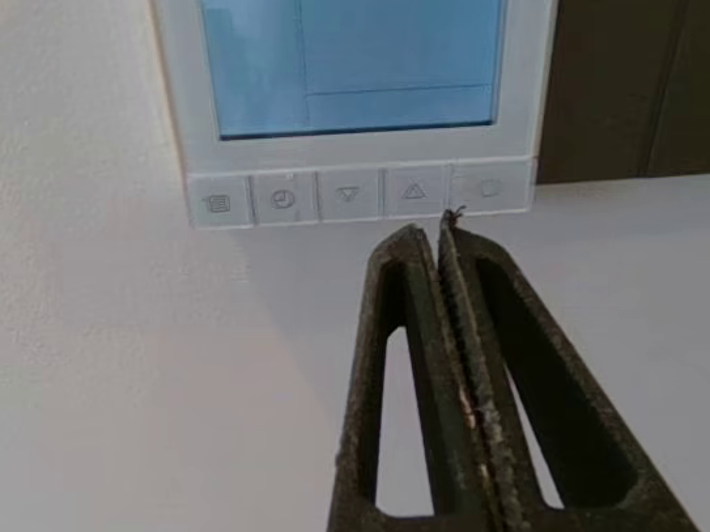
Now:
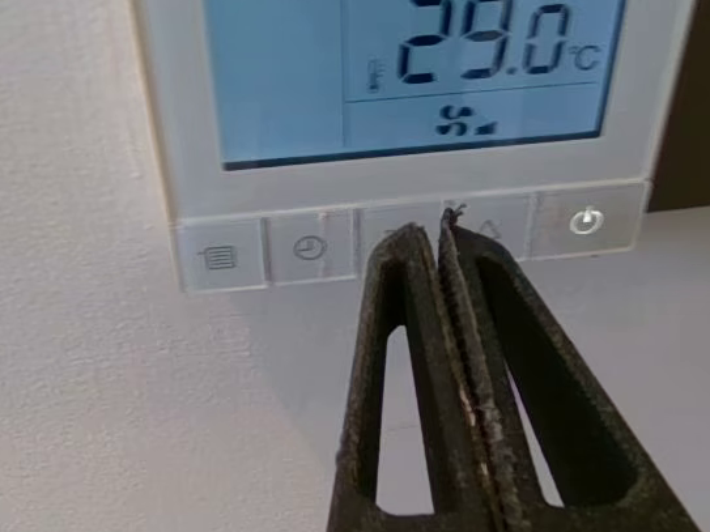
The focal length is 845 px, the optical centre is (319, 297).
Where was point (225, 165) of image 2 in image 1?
[220, 137]
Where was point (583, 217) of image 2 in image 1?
[486, 184]
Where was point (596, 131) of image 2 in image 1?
[491, 120]
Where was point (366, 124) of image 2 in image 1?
[321, 111]
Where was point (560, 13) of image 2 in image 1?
[457, 36]
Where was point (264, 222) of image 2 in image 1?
[249, 179]
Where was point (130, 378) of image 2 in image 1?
[158, 296]
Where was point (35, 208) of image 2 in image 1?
[92, 164]
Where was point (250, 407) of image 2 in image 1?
[250, 324]
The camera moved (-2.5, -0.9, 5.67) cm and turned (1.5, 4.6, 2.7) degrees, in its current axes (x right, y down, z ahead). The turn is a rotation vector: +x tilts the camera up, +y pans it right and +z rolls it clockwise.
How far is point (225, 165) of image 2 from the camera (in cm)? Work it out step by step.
Same point in image 1: (220, 137)
Lens distortion: small
Corrected for the turn = (220, 137) rotated by (-1.5, -4.6, -2.7) degrees = (144, 164)
Parallax in x = 144 - 225 = -81 px
Pixels from centre = 144 - 319 = -175 px
Depth = (focal length * move right - pixels from centre * move ahead) / parallax = (845 * (-2.5) - (-175) * 5.67) / (-81) = (-2112.5 - (-992.25)) / (-81) = -1120.25 / (-81) = 13.8 cm
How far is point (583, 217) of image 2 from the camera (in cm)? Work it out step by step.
Same point in image 1: (486, 184)
Lens distortion: small
Corrected for the turn = (486, 184) rotated by (-1.5, -4.6, -2.7) degrees = (411, 202)
Parallax in x = 411 - 583 = -172 px
Pixels from centre = 411 - 319 = 92 px
Depth = (focal length * move right - pixels from centre * move ahead) / parallax = (845 * (-2.5) - 92 * 5.67) / (-172) = (-2112.5 - 521.64) / (-172) = -2634.14 / (-172) = 15.3 cm
